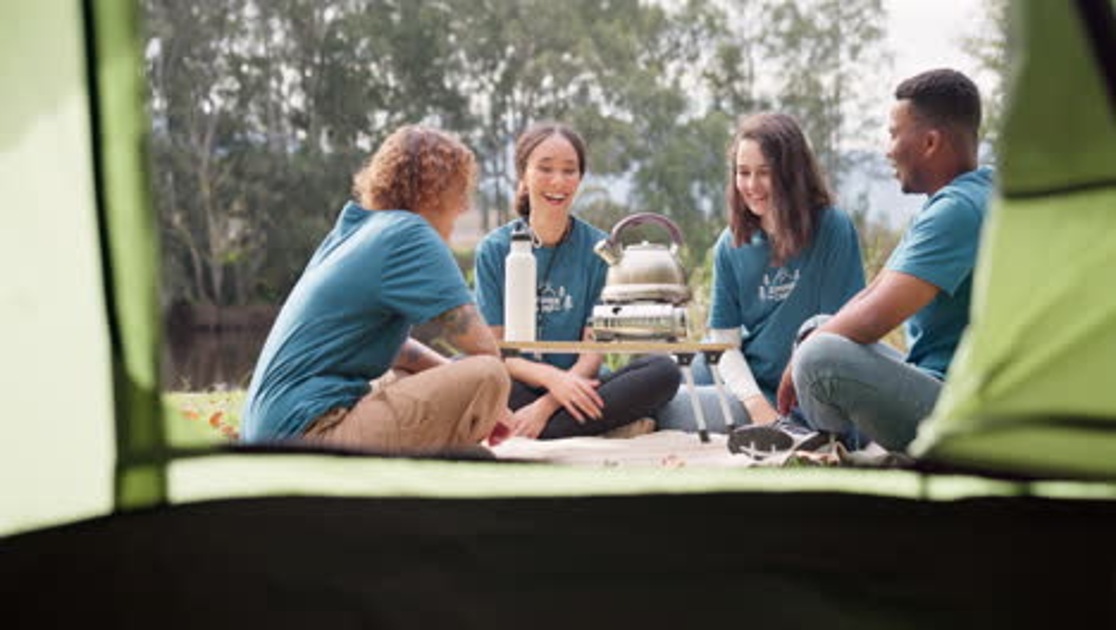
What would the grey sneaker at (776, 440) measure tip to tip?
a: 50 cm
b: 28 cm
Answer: b: 28 cm
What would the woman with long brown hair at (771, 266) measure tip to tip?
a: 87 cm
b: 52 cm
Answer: a: 87 cm
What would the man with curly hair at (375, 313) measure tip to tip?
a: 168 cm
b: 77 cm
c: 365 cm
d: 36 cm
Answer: b: 77 cm
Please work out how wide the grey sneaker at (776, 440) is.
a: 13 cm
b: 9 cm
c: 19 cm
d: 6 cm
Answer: b: 9 cm
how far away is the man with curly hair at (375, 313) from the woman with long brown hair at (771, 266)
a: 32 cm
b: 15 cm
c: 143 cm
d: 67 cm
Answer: c: 143 cm
